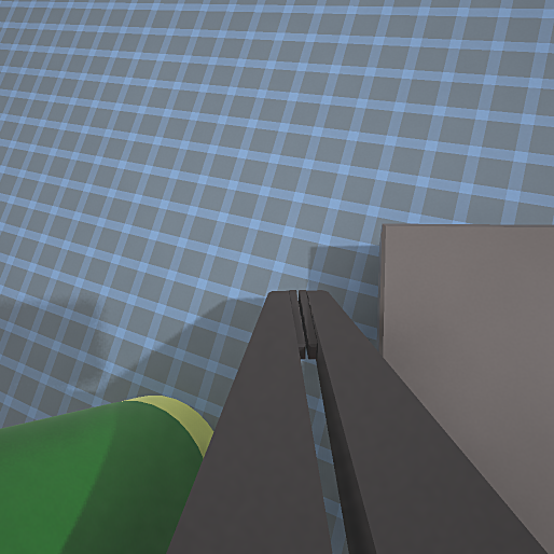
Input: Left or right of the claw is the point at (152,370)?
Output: My answer: left.
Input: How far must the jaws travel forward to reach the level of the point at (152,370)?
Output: 1.1 cm or so.
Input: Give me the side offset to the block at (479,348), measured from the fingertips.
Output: 4.1 cm to the right.
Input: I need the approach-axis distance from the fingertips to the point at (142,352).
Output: 1.6 cm along the approach axis.
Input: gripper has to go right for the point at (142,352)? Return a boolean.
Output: false
